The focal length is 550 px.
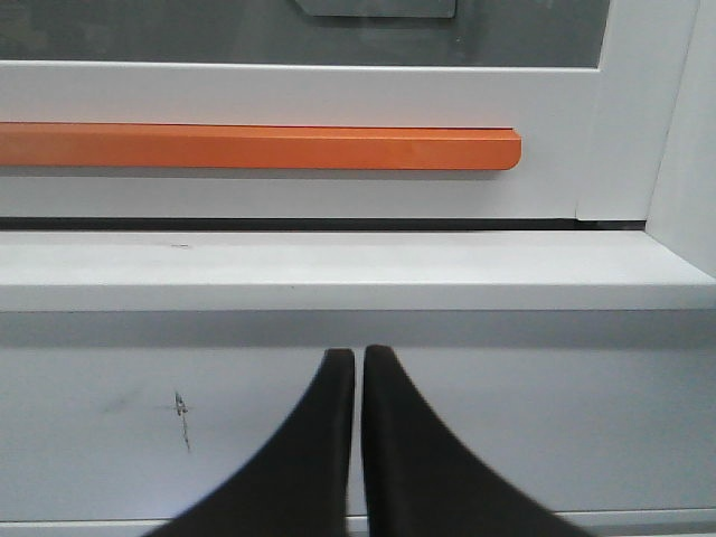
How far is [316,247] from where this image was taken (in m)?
0.37

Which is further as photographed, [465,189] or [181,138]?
[465,189]

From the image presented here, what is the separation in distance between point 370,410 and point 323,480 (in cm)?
2.5

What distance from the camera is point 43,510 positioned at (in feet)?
1.33

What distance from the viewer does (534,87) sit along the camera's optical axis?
35.6 cm

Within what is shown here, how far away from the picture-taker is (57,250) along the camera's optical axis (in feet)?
1.15

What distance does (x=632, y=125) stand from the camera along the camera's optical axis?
0.37 metres

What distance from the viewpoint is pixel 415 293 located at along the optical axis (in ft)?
1.13

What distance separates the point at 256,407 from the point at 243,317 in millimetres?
72

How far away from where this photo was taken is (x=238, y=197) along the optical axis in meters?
0.37

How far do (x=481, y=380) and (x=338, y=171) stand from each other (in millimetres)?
175

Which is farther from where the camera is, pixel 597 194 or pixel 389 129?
pixel 597 194

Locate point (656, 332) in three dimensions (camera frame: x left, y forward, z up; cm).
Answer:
(-20.1, 37.6, -5.8)

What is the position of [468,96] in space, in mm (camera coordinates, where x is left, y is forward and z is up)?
(-71, 357, 97)

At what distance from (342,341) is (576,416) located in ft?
0.59

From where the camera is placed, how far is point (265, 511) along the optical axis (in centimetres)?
6.3

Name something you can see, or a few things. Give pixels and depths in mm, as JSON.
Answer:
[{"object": "white side post", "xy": [682, 124], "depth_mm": 360}]

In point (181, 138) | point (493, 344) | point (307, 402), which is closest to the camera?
point (307, 402)
